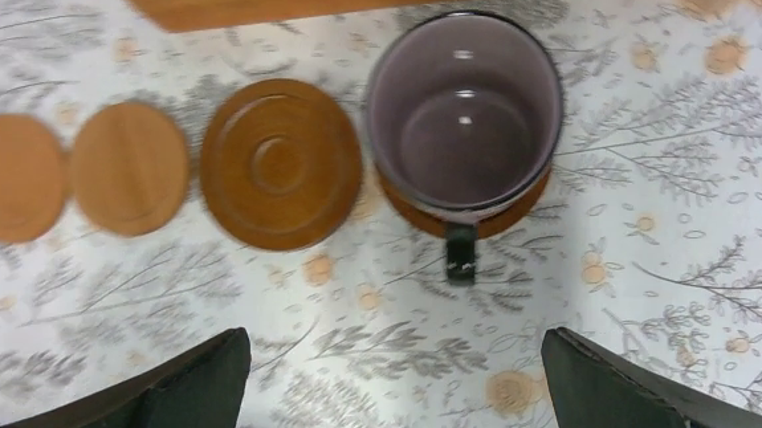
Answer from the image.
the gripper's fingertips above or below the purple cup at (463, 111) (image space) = below
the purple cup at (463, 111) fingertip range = 20.2 cm
